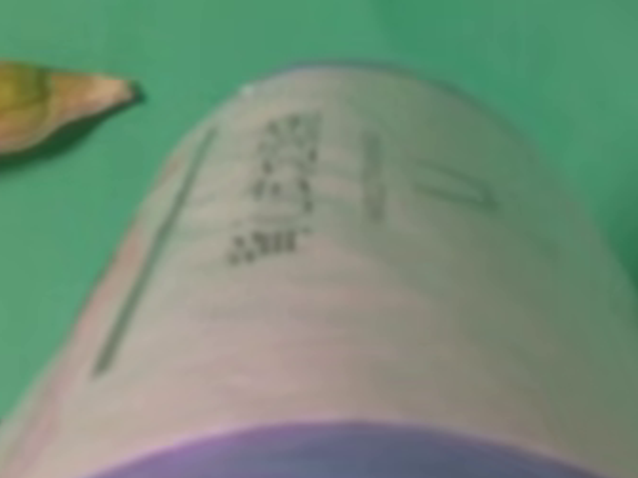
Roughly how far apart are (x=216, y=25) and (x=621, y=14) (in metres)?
0.11

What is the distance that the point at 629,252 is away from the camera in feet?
1.03

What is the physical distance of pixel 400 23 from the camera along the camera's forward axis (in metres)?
0.31

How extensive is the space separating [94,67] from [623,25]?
0.14 metres

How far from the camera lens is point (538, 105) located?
30.8cm

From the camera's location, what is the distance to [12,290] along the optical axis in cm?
33.8

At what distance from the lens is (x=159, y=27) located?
12.37 inches

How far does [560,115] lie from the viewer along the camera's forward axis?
30.8cm

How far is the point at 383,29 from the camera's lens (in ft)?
1.01

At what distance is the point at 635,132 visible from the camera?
1.006 ft

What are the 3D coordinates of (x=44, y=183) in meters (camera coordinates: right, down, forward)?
(-0.078, -0.016, 0.329)

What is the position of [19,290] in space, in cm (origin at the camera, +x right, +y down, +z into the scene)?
(-8.7, 1.5, 33.8)

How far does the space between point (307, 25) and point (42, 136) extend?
3.05 inches

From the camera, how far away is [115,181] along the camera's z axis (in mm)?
326

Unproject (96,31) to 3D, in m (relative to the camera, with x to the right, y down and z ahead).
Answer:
(-0.061, -0.057, 0.317)
